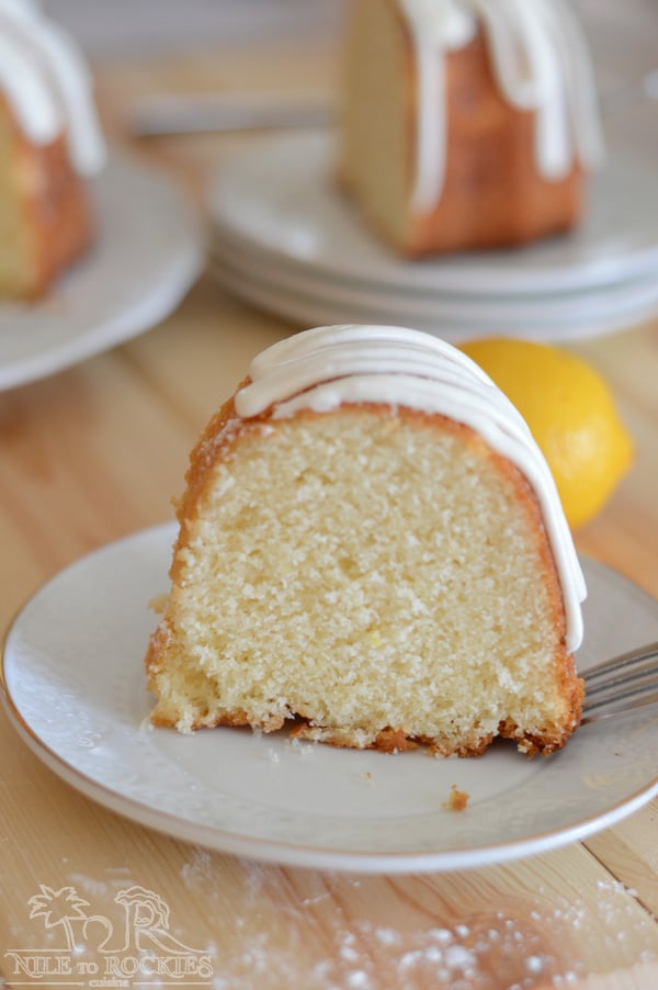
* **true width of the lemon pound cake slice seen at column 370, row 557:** 106 mm.
